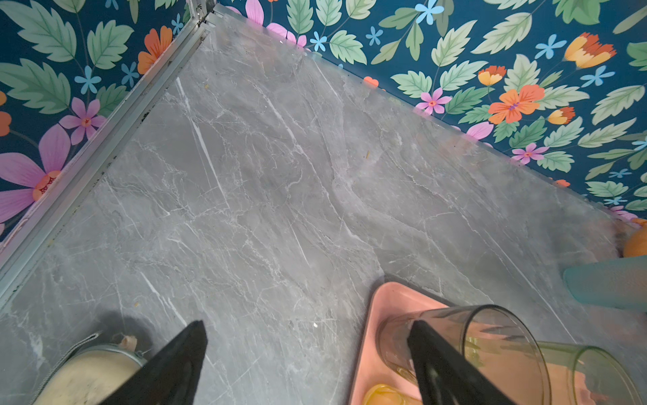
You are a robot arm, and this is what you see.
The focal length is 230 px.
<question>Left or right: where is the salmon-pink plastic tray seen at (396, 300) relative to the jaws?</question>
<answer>right</answer>
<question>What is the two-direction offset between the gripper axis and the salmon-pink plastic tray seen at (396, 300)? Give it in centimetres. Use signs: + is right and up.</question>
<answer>(11.5, -16.4)</answer>
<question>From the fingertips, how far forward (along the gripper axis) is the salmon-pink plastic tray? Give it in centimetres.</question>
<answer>16.0</answer>
